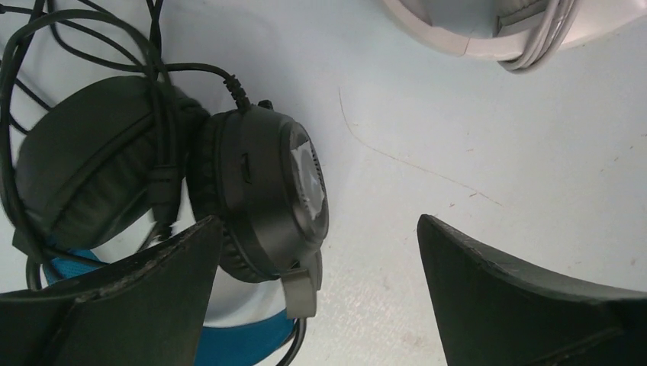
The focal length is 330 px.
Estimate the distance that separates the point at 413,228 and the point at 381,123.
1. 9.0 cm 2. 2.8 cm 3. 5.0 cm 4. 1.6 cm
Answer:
1
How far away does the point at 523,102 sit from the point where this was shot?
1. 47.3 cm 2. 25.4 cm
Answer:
2
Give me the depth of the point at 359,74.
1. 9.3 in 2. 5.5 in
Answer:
1
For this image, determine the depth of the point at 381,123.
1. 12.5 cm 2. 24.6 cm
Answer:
2
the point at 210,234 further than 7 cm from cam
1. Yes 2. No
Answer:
1
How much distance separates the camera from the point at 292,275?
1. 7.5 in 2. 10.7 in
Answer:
1
